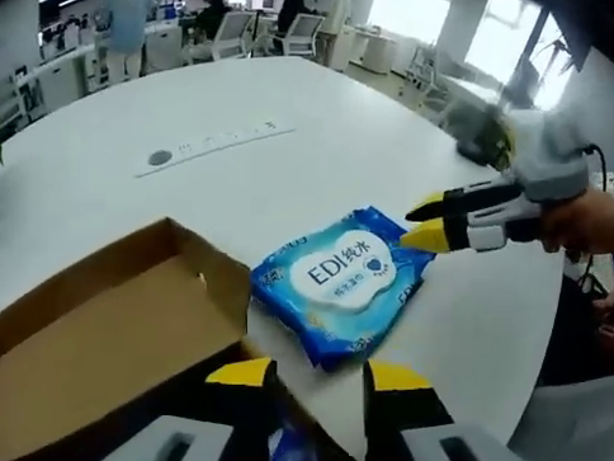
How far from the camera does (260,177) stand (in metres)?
0.370

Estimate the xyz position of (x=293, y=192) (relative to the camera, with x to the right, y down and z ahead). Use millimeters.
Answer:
(-18, -51, 359)

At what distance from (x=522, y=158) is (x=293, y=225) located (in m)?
0.250

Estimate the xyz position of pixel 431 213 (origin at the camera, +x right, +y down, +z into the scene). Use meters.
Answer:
(0.127, -0.017, 0.251)

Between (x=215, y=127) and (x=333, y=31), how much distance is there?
10.129 feet

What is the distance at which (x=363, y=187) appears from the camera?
1.283ft

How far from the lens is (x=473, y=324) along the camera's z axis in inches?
10.20

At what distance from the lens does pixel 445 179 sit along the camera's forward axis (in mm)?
463

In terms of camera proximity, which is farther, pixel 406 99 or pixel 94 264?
pixel 406 99

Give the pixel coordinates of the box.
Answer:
(94, 346)

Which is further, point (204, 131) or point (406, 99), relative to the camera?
point (406, 99)

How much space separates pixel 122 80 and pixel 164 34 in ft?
1.964

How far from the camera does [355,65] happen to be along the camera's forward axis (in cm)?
389.3

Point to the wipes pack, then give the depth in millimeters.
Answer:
[339, 278], 232 millimeters

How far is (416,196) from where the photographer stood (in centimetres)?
40.5

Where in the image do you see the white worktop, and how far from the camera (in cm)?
(156, 200), 31.2 cm

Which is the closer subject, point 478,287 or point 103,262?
point 103,262

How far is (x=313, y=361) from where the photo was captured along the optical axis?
0.588 feet

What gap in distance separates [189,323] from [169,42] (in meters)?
2.900

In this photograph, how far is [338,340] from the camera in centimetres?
19.5
